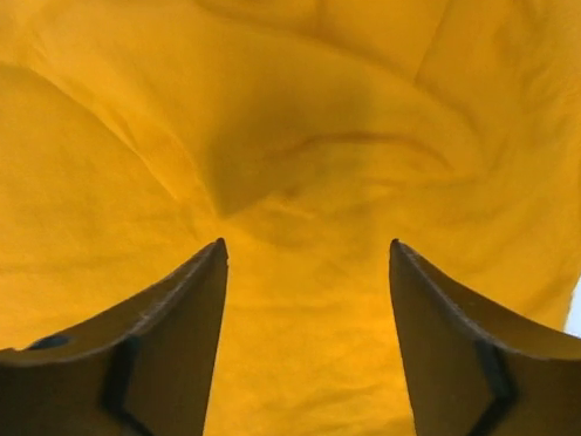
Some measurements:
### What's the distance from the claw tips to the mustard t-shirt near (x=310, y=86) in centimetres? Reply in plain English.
Straight-line range from the fingertips to the mustard t-shirt: 7.7 cm.

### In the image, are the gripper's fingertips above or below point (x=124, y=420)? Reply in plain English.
The gripper's fingertips appear above point (x=124, y=420) in the image.

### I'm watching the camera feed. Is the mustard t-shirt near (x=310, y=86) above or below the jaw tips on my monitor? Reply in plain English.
The mustard t-shirt near (x=310, y=86) appears above the jaw tips in the photo.

